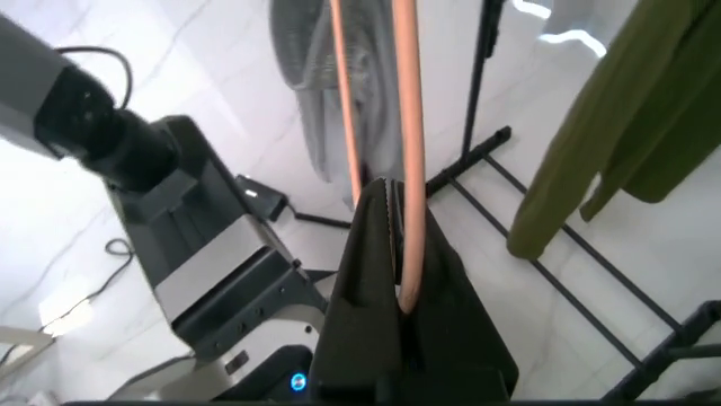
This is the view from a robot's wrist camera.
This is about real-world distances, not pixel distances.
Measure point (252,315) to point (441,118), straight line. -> roughly 3.5 ft
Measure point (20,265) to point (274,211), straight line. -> roughly 3.1 ft
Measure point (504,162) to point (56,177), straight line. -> roughly 5.6 ft
